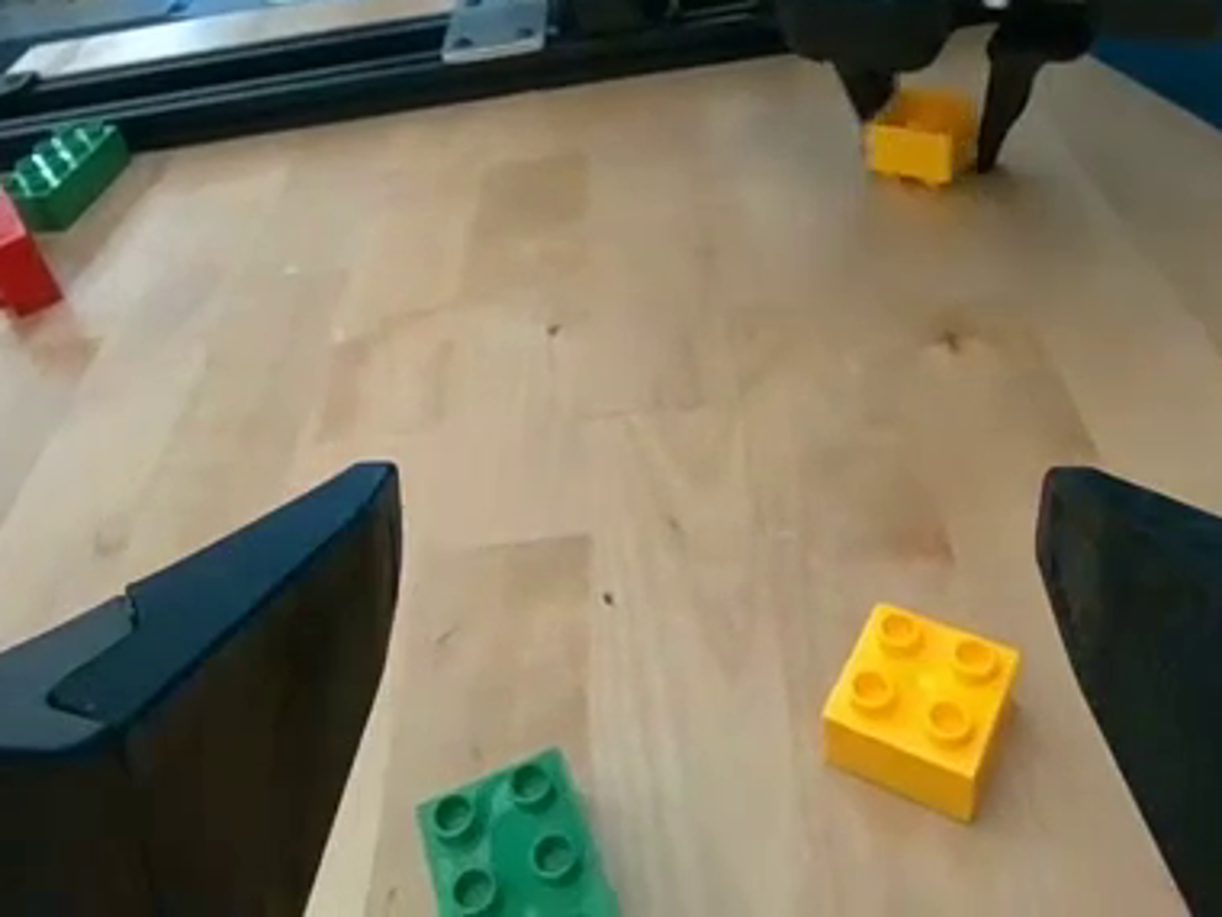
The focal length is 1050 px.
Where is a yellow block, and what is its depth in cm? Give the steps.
Position in the image: (914, 703)
Opposite edges: (891, 788), (947, 621)
Span in the image = √((947 − 891)² + (788 − 621)²) = 176 px
Actual span ≈ 3.7 cm
Distance = focal length × actual span / span in the image = 1050 × 3.7 / 176 = 22.1 cm
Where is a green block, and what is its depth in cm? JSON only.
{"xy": [516, 838], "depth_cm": 20.3}
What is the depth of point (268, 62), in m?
0.550
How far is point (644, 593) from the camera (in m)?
0.268
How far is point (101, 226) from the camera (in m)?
0.467
